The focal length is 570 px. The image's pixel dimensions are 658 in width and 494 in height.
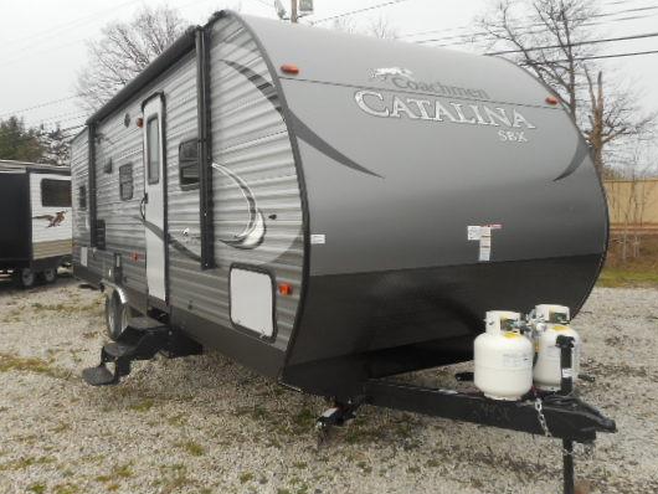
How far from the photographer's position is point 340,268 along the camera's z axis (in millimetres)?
3199

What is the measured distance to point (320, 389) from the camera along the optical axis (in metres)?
3.55

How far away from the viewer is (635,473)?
12.0 ft

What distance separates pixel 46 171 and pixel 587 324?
37.0ft

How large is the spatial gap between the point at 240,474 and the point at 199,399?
159cm

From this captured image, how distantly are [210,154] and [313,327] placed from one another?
1.65 metres

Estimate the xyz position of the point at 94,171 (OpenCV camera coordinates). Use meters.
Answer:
(-3.22, -1.03, 7.91)

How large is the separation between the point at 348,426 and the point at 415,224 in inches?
75.3

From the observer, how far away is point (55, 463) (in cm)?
407

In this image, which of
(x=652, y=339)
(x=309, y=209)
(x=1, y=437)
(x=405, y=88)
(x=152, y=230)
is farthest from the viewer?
(x=652, y=339)

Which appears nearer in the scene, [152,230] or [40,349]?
[152,230]

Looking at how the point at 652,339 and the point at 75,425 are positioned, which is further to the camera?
the point at 652,339

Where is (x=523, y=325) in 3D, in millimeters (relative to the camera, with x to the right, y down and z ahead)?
(1111, 450, 3291)

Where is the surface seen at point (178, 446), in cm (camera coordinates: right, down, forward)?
(-111, 146, 429)

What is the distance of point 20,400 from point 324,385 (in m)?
3.46

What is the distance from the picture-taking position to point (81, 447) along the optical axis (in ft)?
14.2

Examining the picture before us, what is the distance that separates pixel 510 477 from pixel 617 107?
23072mm

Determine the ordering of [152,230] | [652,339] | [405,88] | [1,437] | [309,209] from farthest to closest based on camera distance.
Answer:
1. [652,339]
2. [152,230]
3. [1,437]
4. [405,88]
5. [309,209]

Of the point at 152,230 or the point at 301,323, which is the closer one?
the point at 301,323

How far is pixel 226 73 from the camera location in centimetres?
397

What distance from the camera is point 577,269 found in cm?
425

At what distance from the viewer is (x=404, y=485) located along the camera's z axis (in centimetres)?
362

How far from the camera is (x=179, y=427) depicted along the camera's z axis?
15.2 ft
